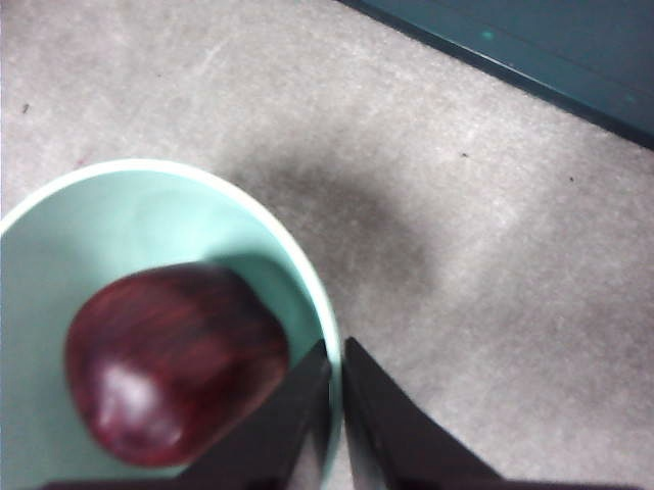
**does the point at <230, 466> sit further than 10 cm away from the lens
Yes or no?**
no

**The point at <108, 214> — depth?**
14.4 cm

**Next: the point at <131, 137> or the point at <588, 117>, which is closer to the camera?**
the point at <588, 117>

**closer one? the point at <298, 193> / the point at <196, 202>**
the point at <196, 202>

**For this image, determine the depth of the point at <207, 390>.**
11.5 cm

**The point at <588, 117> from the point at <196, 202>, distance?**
12.6 cm

